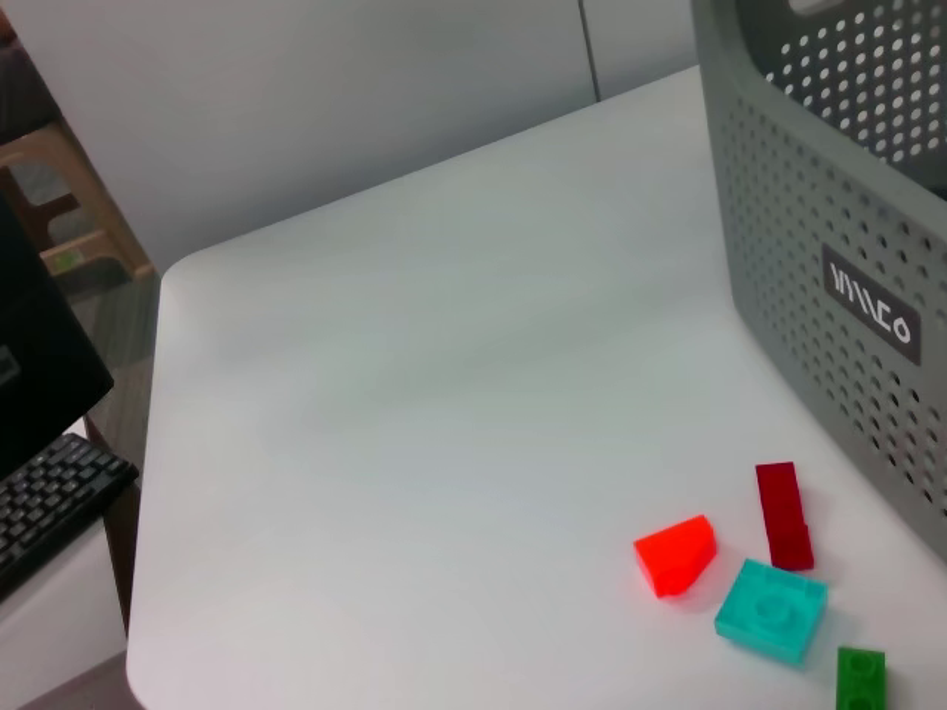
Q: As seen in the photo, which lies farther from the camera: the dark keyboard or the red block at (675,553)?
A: the dark keyboard
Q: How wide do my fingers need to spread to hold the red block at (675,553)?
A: 0.02 metres
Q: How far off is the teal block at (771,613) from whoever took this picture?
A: 0.33 metres
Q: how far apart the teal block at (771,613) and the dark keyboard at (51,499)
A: 0.69 metres
